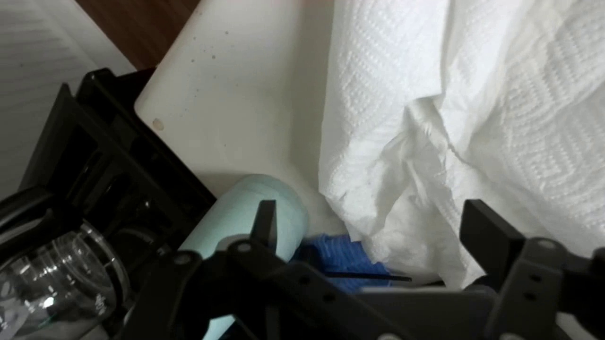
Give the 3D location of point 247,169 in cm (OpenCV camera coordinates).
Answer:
(-5.7, -0.2, 34.2)

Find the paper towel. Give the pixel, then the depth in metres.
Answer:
[402,117], 0.262 metres

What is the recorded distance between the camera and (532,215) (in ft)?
0.86

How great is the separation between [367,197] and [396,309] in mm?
221

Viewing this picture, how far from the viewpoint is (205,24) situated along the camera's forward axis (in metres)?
0.28

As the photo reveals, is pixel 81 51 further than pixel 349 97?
Yes

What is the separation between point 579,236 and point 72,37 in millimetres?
1667

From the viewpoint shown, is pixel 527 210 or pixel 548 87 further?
pixel 527 210

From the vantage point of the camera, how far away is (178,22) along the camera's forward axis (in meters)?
1.26

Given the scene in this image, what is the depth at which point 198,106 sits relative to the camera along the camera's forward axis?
0.33 meters

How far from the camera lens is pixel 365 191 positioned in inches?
12.04

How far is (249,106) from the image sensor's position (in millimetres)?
307

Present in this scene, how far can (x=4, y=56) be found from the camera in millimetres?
1159

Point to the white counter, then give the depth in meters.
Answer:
(255, 94), 0.299 meters

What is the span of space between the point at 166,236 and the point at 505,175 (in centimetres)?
36.0

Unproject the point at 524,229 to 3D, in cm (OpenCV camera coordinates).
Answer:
(17.0, 4.5, 26.9)

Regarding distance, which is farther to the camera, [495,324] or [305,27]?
[305,27]

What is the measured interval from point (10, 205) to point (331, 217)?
0.31 m

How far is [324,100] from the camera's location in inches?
11.01
